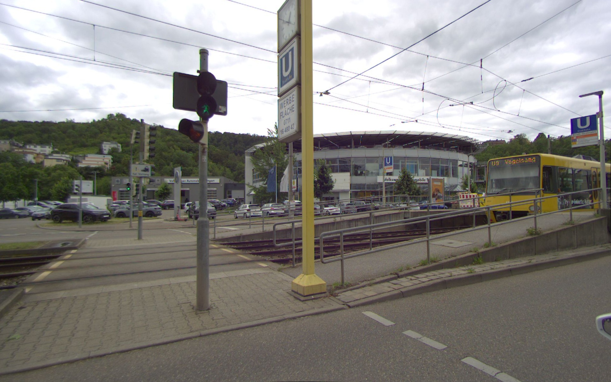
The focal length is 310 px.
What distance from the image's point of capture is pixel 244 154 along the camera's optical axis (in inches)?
3081

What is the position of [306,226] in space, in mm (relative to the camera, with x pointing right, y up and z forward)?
(-17, -494, 4799)

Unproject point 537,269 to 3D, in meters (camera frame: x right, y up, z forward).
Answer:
(4.88, -1.56, 6.66)

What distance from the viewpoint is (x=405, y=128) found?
171 feet

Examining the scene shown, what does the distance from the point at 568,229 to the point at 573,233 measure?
43 cm

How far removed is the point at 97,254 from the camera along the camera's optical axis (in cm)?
870

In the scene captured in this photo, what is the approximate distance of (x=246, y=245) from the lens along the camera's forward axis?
10499 mm

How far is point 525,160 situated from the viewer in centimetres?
1403

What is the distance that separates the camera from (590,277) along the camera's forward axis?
20.4ft

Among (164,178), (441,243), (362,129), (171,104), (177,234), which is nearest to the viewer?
(171,104)

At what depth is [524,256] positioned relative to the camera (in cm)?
739

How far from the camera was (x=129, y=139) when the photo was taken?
19.3 meters

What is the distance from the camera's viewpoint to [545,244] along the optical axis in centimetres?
837

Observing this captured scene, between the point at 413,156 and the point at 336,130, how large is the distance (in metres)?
16.0

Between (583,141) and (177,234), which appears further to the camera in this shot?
(177,234)

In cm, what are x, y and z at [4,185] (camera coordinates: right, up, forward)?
(-5324, 137, 5498)

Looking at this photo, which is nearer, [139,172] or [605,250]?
[605,250]

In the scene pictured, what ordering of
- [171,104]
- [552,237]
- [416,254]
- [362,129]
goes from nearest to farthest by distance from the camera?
[171,104], [416,254], [552,237], [362,129]

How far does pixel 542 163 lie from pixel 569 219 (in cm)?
515

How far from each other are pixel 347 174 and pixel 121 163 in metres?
41.9

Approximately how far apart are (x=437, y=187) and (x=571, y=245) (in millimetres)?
13406

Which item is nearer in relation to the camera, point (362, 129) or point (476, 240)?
point (476, 240)

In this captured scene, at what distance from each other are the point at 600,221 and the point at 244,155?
73261 millimetres
